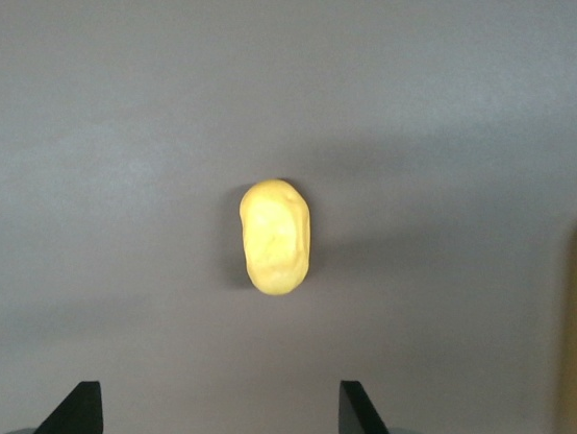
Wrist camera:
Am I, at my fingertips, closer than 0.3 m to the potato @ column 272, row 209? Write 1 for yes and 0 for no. 1
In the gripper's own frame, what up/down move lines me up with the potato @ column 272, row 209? 0.084 m up
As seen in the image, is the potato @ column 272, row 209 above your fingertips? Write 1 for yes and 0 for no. 1
